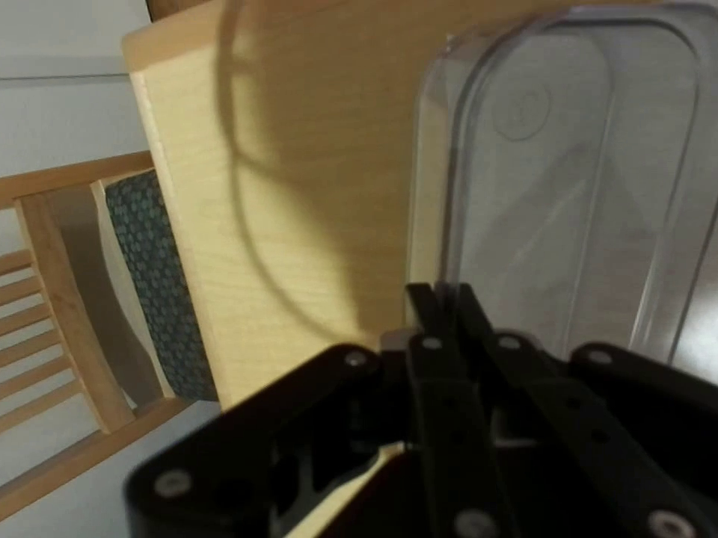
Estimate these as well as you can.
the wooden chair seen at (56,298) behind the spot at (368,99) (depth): 62.1cm
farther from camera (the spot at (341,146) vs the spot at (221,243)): the spot at (221,243)
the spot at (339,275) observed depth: 29.7cm
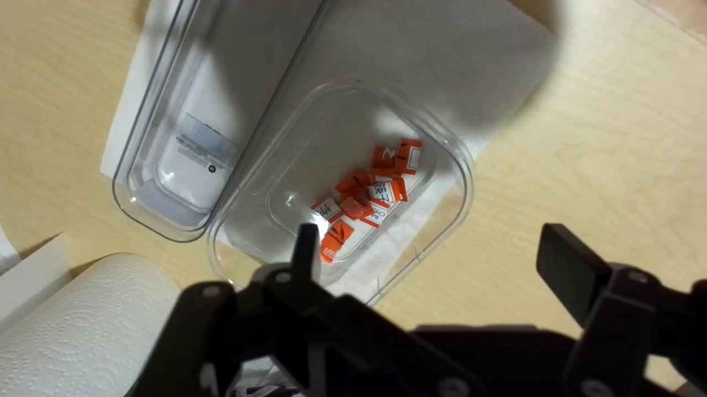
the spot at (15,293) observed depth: 35.4cm
